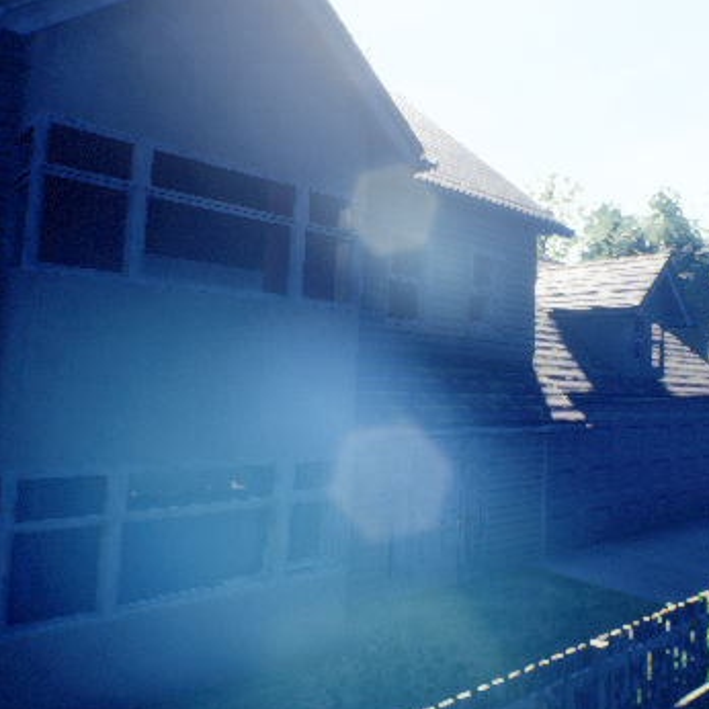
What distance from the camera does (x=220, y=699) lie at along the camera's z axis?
7.46 metres

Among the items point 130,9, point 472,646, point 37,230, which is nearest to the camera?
point 37,230

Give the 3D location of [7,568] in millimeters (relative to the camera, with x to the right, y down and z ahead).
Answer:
(-3256, 2009, 6506)

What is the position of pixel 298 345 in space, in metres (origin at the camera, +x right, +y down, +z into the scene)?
(-0.69, -0.13, 8.43)

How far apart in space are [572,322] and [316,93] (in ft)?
35.8

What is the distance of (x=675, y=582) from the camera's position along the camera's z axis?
12.1 metres

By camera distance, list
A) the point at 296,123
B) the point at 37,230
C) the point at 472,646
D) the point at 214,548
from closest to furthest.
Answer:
the point at 37,230 < the point at 296,123 < the point at 472,646 < the point at 214,548

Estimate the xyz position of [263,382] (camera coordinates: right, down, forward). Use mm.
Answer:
(-1086, 323, 8125)

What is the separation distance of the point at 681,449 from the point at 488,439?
8.19 metres

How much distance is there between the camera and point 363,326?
10568mm

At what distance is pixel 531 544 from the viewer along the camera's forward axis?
1331cm

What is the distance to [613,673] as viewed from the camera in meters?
6.19

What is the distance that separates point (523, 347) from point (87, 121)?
9.13m

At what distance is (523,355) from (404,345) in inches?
129

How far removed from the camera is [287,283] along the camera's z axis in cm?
842

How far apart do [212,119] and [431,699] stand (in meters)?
7.06

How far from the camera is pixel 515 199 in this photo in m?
13.4

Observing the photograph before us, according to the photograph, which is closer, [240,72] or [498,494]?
[240,72]

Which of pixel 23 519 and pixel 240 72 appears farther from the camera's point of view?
pixel 240 72

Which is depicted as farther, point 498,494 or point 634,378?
point 634,378

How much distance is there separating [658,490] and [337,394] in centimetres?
1173

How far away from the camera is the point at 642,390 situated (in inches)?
622

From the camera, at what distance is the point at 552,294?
1769 centimetres
